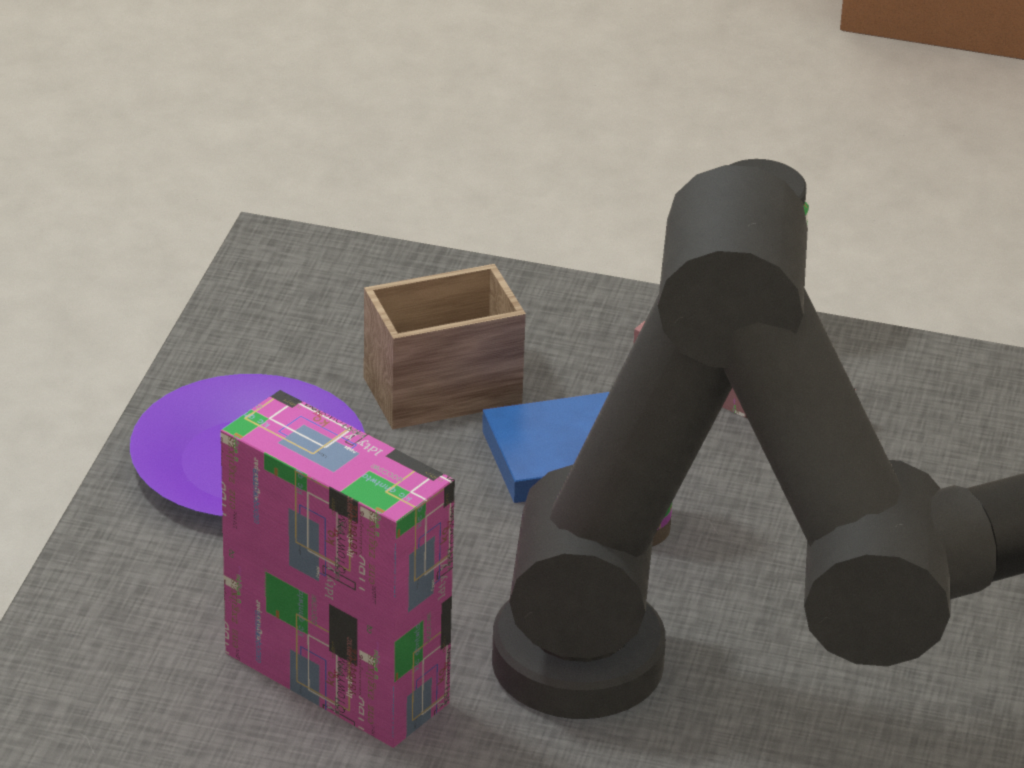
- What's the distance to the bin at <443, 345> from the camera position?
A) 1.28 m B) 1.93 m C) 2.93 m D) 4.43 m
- C)
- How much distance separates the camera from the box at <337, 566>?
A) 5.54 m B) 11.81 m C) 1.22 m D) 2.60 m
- D)
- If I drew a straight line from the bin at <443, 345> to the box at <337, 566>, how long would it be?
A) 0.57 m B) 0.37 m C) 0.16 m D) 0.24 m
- B)
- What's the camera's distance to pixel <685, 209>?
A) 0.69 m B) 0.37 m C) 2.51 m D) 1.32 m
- C)
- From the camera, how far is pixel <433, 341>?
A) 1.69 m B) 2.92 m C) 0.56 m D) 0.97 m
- B)
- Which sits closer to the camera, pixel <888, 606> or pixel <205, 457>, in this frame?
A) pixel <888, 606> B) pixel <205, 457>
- A)
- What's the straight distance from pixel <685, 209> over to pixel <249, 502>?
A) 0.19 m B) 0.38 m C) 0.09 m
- B)
